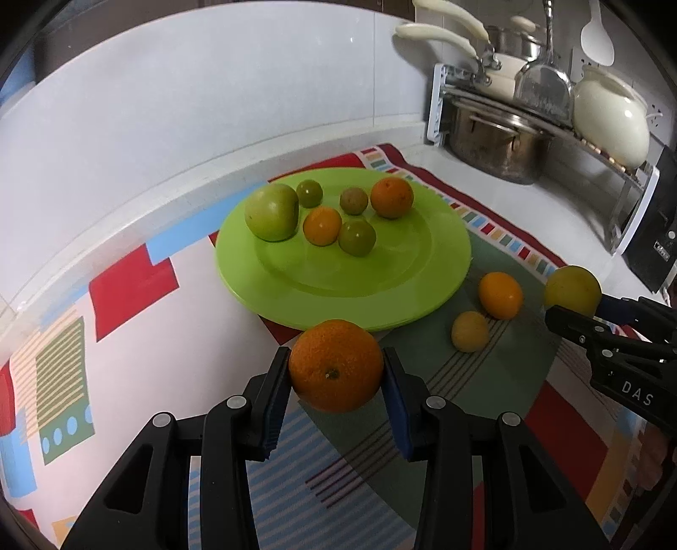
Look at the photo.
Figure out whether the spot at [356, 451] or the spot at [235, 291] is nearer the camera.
spot at [356, 451]
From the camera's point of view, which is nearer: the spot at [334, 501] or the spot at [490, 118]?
spot at [334, 501]
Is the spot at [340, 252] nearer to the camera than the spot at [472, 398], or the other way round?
spot at [472, 398]
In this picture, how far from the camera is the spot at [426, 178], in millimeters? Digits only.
313
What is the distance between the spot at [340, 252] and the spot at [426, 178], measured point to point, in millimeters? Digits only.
195
